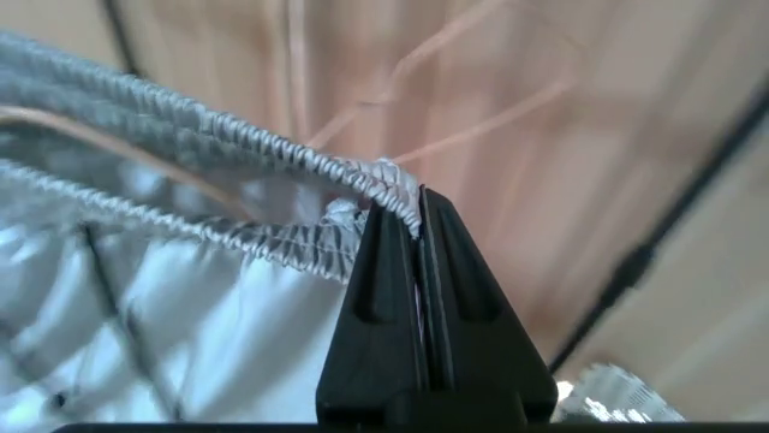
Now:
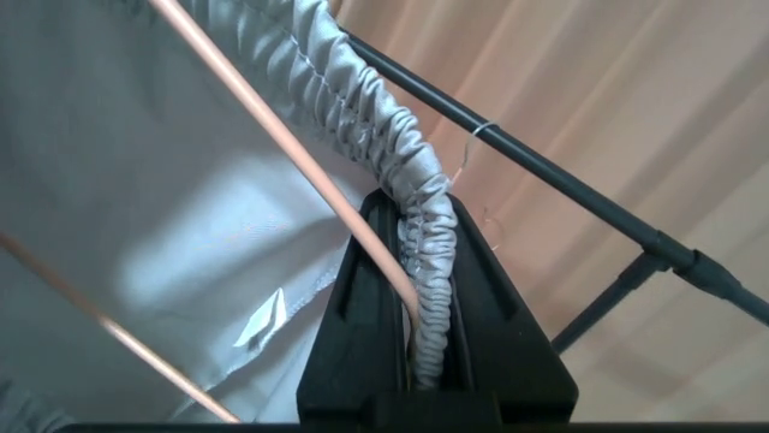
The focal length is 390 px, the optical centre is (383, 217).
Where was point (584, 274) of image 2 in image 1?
[692, 81]
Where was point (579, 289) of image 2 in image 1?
[689, 102]
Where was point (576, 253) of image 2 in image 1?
[674, 56]
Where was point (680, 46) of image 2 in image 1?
out of view
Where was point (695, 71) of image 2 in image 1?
out of view
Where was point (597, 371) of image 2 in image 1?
[734, 193]
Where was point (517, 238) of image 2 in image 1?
[589, 69]
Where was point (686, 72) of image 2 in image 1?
out of view
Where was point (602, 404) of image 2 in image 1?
[749, 230]
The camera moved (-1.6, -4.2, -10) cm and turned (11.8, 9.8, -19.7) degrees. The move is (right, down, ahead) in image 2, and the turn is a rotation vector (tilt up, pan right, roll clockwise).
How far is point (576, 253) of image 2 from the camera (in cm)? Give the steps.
Match in image 1: (674, 56)
Lens distortion: small
Corrected for the turn = (674, 56) rotated by (-11.8, -9.8, 19.7) degrees = (593, 234)
Parallax in y = 234 - 253 = -19 px
Pixels from centre = 234 - 217 = 17 px
Depth = (focal length * move down - pixels from centre * move ahead) / parallax = (390 * (-4.2) - 17 * (-10)) / (-19) = (-1638 - (-170)) / (-19) = -1468 / (-19) = 77.3 cm
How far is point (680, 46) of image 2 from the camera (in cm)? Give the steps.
Match in image 1: out of view, so can't triangulate
Depth by eye ≈ 59.0 cm
